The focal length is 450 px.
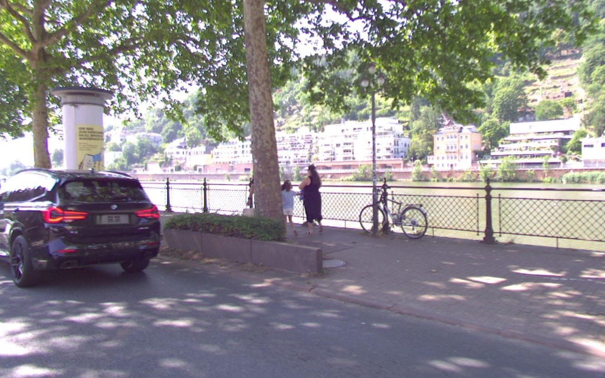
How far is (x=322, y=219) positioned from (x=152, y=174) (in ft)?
17.4

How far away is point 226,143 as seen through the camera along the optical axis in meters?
19.0

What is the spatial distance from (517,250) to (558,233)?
86 centimetres

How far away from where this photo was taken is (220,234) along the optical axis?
853 centimetres

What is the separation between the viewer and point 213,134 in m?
19.0

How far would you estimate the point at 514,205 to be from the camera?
8.74 meters

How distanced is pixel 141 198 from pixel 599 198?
7477 mm

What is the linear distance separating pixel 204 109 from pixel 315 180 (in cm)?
961

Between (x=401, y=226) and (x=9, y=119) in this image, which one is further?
(x=9, y=119)

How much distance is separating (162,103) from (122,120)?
3.05 meters

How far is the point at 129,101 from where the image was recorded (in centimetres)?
2433

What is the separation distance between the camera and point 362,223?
35.6ft

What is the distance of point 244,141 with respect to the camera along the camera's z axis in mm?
19114

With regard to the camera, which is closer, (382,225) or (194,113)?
(382,225)

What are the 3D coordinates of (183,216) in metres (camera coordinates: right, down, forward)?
(-1.71, 0.38, 6.52)

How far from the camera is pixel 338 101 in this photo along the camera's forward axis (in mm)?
14027

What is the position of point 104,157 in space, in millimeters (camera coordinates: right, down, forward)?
(-6609, -1032, 15110)

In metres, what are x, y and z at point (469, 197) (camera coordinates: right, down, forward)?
(3.46, 0.16, 9.31)

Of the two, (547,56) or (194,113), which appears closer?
(547,56)

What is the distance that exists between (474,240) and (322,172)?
150 inches

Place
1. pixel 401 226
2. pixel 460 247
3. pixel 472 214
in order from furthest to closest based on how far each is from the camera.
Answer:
1. pixel 401 226
2. pixel 472 214
3. pixel 460 247

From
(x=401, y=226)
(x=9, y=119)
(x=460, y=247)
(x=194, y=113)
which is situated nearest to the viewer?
(x=460, y=247)

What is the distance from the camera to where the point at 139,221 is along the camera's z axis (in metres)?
6.03
